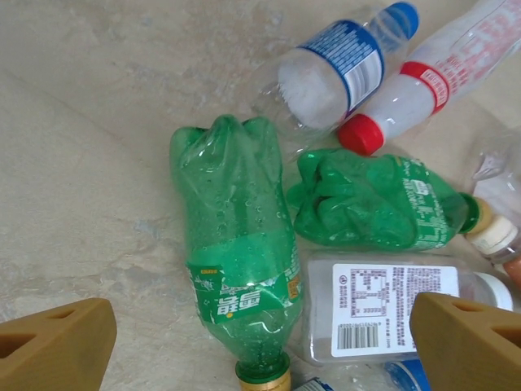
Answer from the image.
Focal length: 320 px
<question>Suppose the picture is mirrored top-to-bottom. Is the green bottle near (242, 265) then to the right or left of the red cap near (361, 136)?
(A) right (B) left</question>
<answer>(B) left</answer>
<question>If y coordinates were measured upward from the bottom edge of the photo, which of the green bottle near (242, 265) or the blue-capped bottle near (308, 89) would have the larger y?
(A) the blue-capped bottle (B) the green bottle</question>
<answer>(A) the blue-capped bottle</answer>
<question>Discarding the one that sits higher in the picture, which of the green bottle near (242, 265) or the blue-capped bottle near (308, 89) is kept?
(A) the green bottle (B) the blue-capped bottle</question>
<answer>(A) the green bottle</answer>
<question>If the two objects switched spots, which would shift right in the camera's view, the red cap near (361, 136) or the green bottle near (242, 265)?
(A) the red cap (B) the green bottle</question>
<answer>(B) the green bottle</answer>
